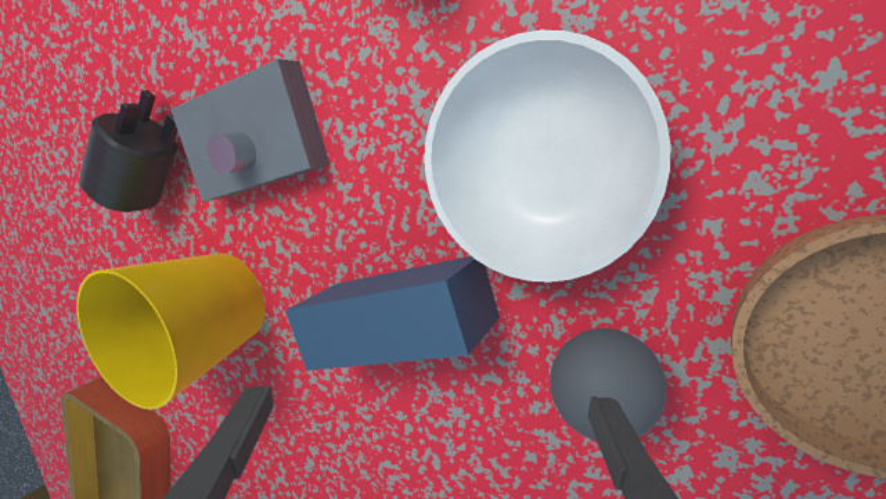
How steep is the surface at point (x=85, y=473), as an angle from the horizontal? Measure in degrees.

approx. 90°

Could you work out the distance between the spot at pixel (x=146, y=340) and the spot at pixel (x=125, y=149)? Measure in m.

approx. 0.11 m

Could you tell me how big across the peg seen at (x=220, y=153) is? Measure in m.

approx. 0.02 m

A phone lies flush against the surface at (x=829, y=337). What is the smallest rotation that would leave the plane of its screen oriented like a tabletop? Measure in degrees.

approx. 0°

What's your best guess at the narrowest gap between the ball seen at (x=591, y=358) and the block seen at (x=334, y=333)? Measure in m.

approx. 0.03 m

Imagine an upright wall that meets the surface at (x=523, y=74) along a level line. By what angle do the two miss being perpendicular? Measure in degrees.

approx. 49°

